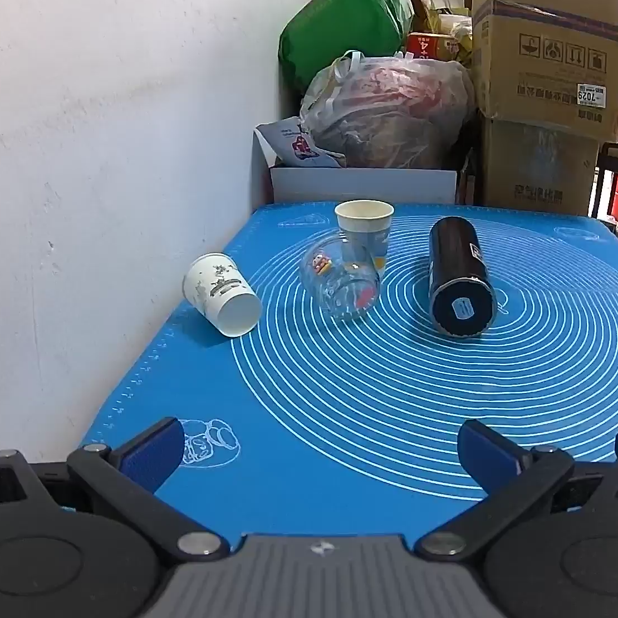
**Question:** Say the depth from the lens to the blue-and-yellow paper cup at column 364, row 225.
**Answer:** Approximately 18.1 in.

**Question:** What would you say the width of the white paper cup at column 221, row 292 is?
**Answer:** Probably around 2.2 in.

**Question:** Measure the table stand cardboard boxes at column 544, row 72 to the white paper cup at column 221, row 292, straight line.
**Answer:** Approximately 25.1 in.

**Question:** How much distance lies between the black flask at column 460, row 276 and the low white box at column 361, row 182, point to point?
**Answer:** My estimate is 17.5 in.

